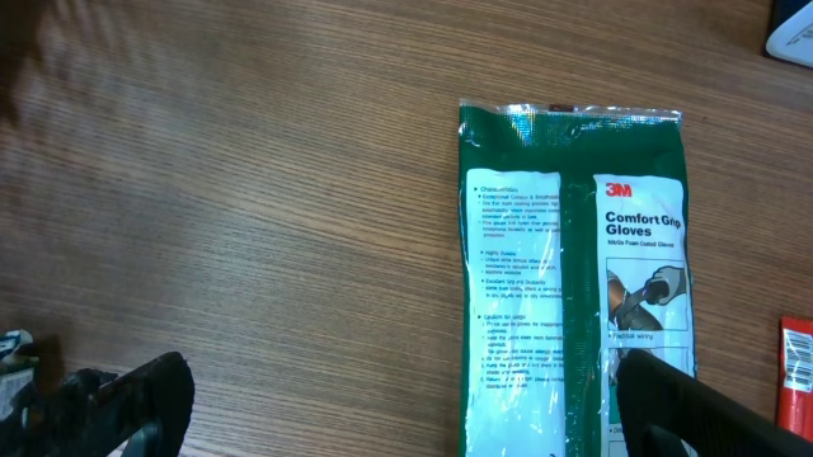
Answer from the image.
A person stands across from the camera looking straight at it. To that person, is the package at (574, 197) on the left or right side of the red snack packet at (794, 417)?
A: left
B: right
B
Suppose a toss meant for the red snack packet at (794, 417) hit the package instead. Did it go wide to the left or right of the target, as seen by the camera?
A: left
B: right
A
